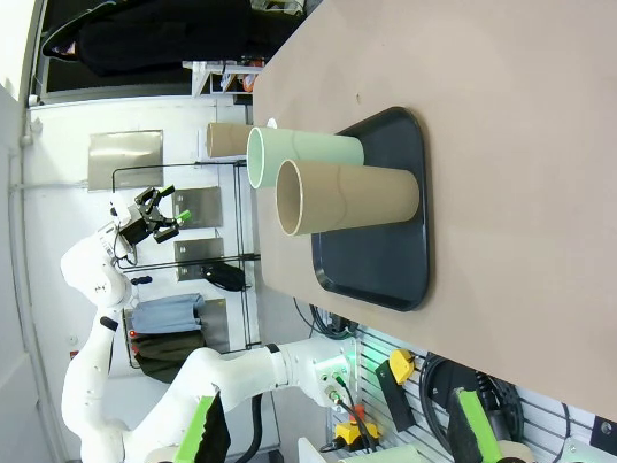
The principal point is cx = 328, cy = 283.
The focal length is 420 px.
Query: Suppose the camera sits at the origin with axes x right, y up, z backward. Where, in millimetres, is the cup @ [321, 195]?
Result: (-10, 94, -424)
